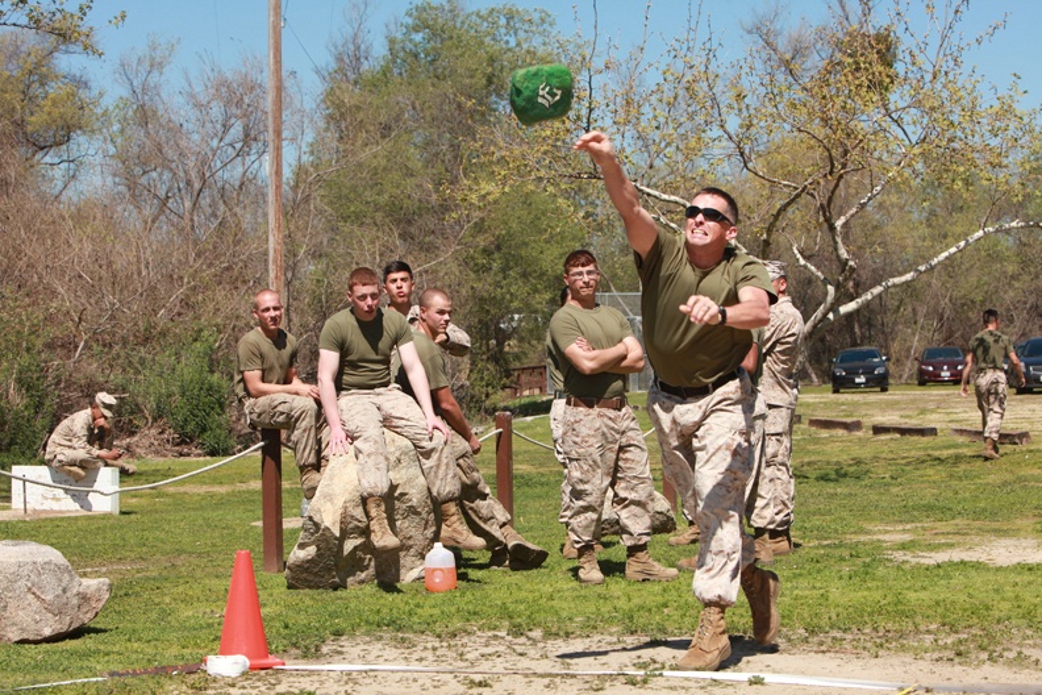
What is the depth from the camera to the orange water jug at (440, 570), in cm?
908.6
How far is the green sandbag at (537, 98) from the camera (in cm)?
644.9
